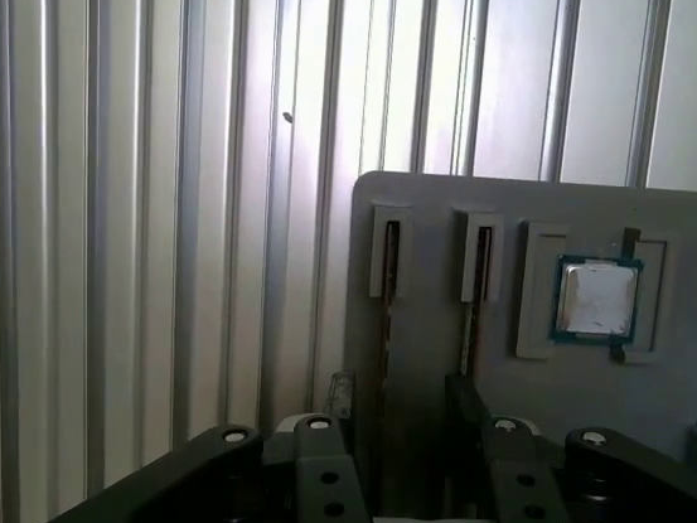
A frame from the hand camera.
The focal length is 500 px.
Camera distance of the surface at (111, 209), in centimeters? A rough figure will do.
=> Looks like 22 centimeters.
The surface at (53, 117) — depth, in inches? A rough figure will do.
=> It's roughly 9 inches from the lens.
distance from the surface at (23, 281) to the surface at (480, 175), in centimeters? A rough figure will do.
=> Roughly 21 centimeters.
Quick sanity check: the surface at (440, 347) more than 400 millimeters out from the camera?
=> nope
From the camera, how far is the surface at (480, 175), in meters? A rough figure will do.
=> Maybe 0.22 meters.
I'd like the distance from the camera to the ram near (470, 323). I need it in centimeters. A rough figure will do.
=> I'd say 21 centimeters.
